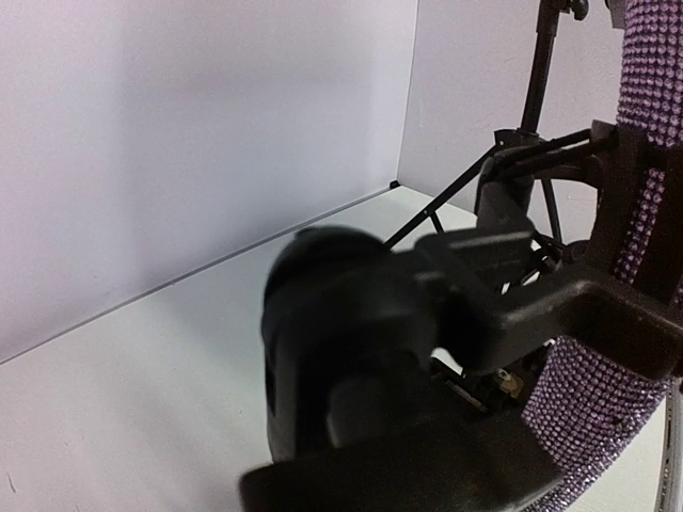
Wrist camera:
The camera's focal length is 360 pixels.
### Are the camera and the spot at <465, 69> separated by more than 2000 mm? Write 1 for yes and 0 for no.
0

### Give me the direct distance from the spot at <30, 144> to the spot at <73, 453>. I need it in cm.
approximately 34.7 cm

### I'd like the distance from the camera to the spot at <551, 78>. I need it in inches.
approximately 24.0 in

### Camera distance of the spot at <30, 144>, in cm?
approximately 31.2 cm

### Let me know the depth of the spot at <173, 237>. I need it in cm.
approximately 52.7 cm

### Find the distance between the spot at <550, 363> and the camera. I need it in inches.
approximately 3.7 in

